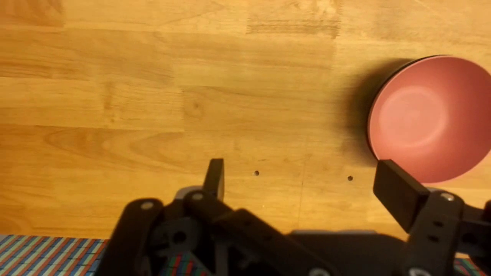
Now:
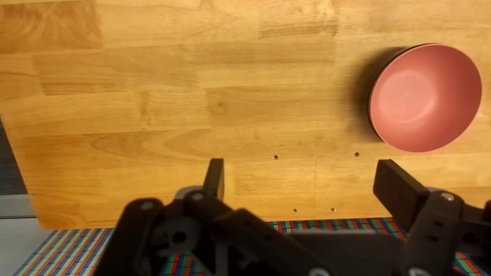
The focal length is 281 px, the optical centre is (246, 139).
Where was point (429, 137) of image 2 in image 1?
[436, 166]
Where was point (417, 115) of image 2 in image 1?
[422, 139]
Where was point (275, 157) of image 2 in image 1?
[256, 173]
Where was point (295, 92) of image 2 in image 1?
[284, 100]
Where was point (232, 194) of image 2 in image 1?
hidden
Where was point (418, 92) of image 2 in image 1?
[426, 112]
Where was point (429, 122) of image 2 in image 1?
[437, 149]
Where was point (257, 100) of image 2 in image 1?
[239, 104]
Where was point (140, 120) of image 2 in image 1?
[102, 115]
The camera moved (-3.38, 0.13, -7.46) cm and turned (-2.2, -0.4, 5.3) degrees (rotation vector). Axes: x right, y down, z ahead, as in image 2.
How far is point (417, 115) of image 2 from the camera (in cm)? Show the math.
In image 1: (422, 139)
Lens distortion: small
Without the rotation = (422, 139) rotated by (2.2, 0.4, -5.3) degrees = (424, 112)
Shift in x = 424 - 417 = 7 px, too small to triangulate
Depth by eye ~ 51.9 cm
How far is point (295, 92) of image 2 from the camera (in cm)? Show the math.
In image 1: (284, 100)
Lens distortion: small
Without the rotation = (284, 100) rotated by (2.2, 0.4, -5.3) degrees = (282, 85)
Shift in x = 282 - 295 = -13 px
Pixels from centre = 282 - 246 = 36 px
Depth = (focal length * move right - pixels from centre * move ahead) / shift = (281 * (-3.38) - 36 * (-7.46)) / (-13) = (-949.78 - (-268.56)) / (-13) = -681.22 / (-13) = 52.4 cm
